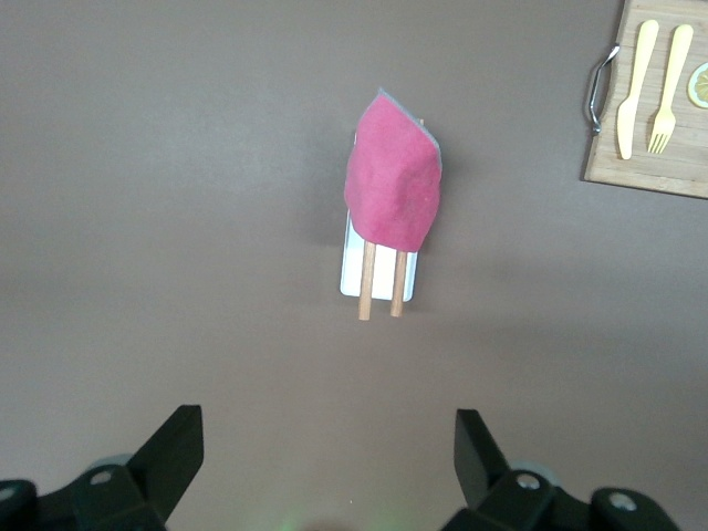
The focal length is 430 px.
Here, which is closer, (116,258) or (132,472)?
(132,472)

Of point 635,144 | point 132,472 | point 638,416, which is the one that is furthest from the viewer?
point 638,416

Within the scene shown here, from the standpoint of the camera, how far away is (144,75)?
1.984 feet

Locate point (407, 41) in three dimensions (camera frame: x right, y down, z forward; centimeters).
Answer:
(6.8, -31.2, 58.1)

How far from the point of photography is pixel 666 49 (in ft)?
1.809

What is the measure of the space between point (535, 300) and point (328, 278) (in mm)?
305

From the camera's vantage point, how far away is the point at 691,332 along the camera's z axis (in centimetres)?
61.6

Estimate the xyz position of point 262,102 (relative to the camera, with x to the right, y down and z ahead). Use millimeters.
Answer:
(-134, -237, 602)

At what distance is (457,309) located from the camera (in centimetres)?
63.1

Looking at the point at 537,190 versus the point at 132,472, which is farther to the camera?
the point at 537,190

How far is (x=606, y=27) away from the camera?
566 millimetres

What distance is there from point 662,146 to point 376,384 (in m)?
0.515

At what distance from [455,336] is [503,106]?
33.3 centimetres

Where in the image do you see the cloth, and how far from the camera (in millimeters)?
[394, 181], 467 millimeters

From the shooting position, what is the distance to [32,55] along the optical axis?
60.8 cm

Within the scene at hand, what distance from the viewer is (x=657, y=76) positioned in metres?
0.556

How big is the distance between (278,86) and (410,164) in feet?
0.849

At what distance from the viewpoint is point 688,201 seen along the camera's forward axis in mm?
591
